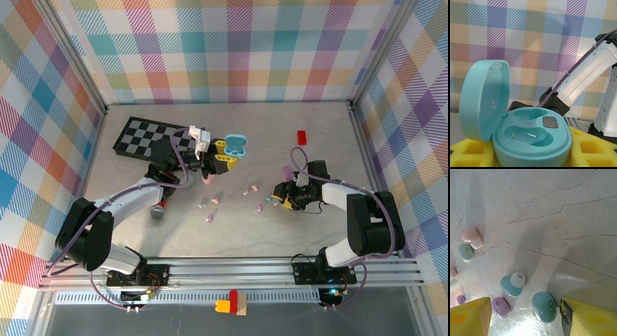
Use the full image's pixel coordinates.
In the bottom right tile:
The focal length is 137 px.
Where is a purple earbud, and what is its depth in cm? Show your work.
Location: (500, 305)
Endpoints: (494, 298), (507, 315)
Apparent size = √((507 - 494)² + (315 - 298)²) = 21 px
Real size ≈ 2.3 cm
Distance from the camera = focal length × real size / apparent size = 137 × 2.3 / 21 = 15.0 cm
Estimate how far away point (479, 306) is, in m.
0.08
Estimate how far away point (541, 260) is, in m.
0.09
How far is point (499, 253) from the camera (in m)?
0.13
